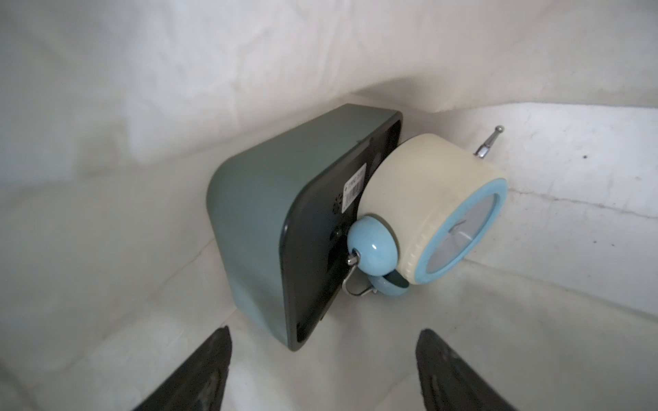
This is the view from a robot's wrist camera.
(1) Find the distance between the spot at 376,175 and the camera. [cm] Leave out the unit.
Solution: 14.7
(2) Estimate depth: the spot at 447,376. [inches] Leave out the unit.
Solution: 2.8
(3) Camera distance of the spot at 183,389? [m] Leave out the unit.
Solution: 0.065
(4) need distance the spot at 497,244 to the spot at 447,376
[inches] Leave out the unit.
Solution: 5.0
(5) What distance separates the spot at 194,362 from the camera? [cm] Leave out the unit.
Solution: 7.4
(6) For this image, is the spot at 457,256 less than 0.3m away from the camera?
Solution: yes
